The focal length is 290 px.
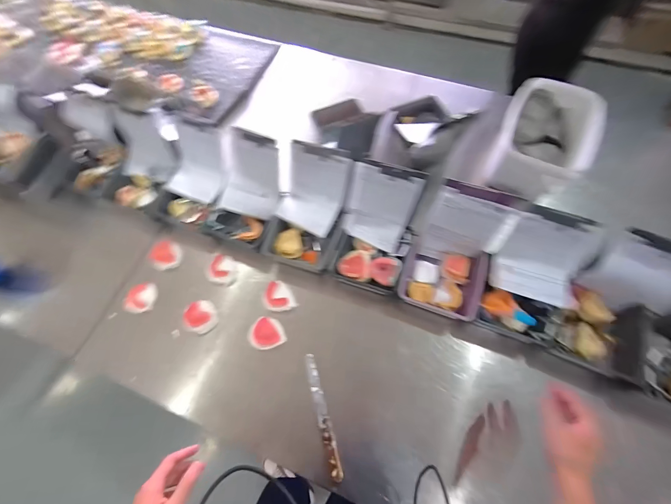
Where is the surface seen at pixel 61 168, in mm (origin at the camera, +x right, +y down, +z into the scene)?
(-806, -247, 860)

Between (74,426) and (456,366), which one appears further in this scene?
(74,426)

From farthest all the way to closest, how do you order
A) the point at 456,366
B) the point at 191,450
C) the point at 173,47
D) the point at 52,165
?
the point at 173,47, the point at 52,165, the point at 456,366, the point at 191,450

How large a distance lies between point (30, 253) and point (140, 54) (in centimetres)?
80.5

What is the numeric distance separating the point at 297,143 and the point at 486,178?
562 millimetres

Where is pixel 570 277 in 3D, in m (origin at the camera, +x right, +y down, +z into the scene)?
(0.515, 0.055, 0.640)

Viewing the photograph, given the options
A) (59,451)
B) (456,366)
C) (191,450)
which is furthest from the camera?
(59,451)

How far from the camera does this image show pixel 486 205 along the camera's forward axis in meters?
0.629

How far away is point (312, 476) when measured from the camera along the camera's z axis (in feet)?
2.056

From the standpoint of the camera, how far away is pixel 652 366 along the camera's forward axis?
1.925 ft

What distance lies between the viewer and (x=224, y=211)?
2.481 feet

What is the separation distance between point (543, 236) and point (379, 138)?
48.6 centimetres

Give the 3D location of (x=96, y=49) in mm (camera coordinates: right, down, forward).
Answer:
(-901, -762, 1102)

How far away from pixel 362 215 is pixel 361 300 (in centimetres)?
20.8

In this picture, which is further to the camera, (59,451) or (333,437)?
(59,451)

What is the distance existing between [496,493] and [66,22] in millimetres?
2037

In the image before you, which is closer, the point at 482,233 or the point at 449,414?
the point at 449,414

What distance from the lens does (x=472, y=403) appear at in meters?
0.622

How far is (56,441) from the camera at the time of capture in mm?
1485

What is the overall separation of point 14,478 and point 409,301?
2073 mm

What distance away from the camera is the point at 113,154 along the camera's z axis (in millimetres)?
836

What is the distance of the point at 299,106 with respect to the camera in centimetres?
104.0

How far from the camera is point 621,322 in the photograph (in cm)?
68.7
